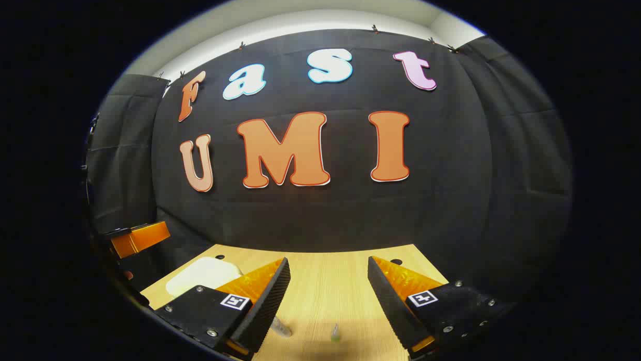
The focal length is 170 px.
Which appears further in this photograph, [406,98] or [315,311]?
[406,98]

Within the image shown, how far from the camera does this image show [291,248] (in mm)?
730

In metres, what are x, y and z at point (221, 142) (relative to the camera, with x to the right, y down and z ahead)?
(-0.432, -0.191, 0.628)

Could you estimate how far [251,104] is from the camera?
586 millimetres

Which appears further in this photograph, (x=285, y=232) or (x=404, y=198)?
(x=285, y=232)

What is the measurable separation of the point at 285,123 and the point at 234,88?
0.344 meters

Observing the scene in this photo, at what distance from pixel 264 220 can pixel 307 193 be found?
0.250 meters

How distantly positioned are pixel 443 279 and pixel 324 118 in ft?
2.614

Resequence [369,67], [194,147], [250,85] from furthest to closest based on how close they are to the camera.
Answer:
[194,147]
[250,85]
[369,67]

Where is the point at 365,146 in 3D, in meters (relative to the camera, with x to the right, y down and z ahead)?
(0.166, -0.142, 0.594)

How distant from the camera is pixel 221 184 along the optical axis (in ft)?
2.218

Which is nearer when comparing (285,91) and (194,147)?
(285,91)

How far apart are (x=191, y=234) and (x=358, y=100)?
1.130m

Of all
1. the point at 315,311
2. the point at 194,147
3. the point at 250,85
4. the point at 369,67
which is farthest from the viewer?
the point at 194,147

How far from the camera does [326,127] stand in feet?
1.921

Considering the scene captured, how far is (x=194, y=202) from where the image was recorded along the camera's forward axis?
0.714 metres

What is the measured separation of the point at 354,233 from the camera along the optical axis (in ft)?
2.236

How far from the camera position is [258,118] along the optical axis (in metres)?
0.594

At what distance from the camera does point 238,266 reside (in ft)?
1.952

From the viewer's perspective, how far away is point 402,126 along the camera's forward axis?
0.563 m

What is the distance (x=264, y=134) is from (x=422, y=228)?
2.718 ft

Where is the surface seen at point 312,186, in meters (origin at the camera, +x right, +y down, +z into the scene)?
(-0.030, 0.026, 0.642)

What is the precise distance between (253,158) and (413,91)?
726mm
